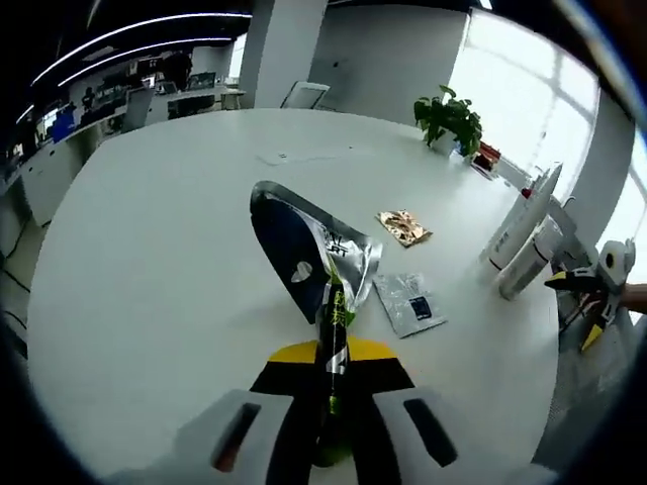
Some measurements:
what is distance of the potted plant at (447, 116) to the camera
27.7 in.

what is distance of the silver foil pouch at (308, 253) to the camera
4.7 in.

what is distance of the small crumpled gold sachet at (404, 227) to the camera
10.9 in.

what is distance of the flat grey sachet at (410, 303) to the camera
7.3 in.

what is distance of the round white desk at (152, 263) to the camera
5.9 in.

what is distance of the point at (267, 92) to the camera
81.9 in.

